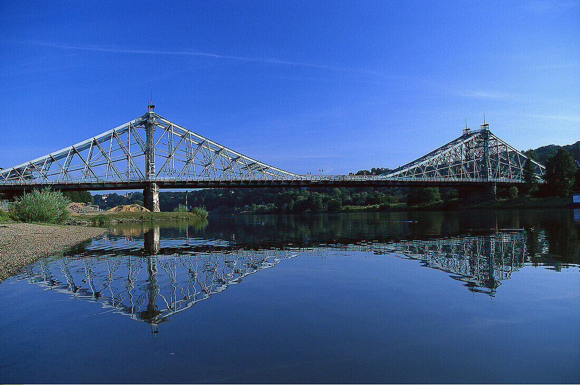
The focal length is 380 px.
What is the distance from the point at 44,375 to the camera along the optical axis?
17.3ft

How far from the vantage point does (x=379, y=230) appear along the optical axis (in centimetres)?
3180

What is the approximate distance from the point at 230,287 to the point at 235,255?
7416 mm

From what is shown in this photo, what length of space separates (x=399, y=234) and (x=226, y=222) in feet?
134

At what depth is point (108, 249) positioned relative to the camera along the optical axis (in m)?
20.2

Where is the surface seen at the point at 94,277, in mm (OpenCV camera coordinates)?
(-6186, 2705, 12000)

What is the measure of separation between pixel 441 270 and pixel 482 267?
131 cm

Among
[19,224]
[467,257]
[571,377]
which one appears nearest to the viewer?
[571,377]

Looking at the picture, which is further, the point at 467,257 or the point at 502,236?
the point at 502,236

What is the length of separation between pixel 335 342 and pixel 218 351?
191 cm

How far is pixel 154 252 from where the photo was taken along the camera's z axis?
1903 centimetres

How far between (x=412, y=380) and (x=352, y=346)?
127 cm

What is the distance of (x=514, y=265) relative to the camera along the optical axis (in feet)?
41.5

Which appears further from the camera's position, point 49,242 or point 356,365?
point 49,242

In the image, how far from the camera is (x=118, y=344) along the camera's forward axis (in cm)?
629

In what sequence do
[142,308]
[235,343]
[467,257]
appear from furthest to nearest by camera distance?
1. [467,257]
2. [142,308]
3. [235,343]

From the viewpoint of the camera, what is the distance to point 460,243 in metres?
20.0

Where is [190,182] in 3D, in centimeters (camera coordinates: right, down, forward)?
(-2095, -211, 7988)

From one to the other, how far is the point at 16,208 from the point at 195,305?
4014 cm

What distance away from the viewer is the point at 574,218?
1479 inches

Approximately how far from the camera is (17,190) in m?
72.9

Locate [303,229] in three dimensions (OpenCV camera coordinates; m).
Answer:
(1.32, 3.68, 37.22)
